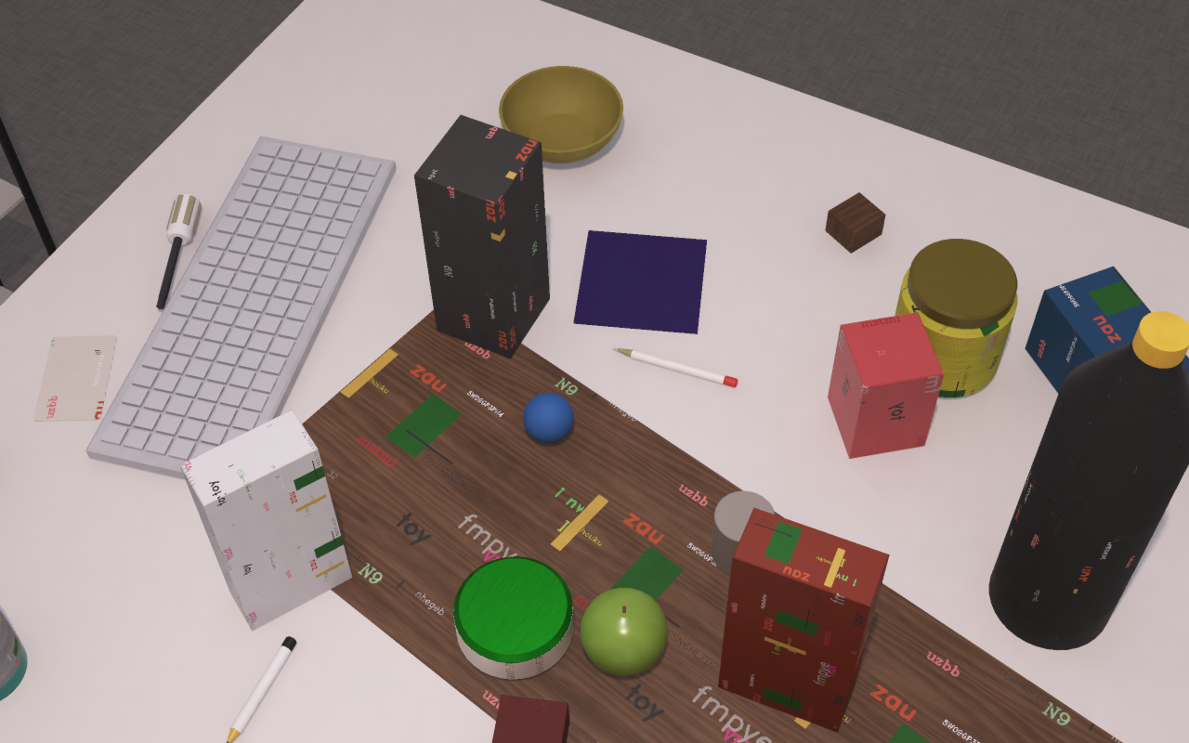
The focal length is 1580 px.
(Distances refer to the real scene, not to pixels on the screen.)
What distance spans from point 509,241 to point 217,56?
1742mm

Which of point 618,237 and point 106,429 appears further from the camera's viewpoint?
point 618,237

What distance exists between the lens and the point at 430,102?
1.485 meters

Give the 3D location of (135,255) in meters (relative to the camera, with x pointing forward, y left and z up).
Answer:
(1.374, 0.398, 0.100)

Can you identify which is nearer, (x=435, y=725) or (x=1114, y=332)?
(x=435, y=725)

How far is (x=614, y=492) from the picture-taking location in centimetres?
122.0

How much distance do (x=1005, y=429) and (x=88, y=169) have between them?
1.826m

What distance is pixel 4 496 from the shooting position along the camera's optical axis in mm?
1225

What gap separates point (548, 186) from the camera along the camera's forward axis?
1418 millimetres

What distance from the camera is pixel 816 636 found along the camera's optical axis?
3.309 feet

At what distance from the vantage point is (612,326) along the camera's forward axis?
1.319 m

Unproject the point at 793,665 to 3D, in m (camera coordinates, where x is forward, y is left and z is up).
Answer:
(1.050, -0.132, -0.195)

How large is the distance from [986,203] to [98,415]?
2.547 feet

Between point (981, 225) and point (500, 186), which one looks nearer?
point (500, 186)

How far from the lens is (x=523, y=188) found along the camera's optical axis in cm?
119.0

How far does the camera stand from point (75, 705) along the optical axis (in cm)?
111.9

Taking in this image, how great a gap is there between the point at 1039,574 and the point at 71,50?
2.220 metres
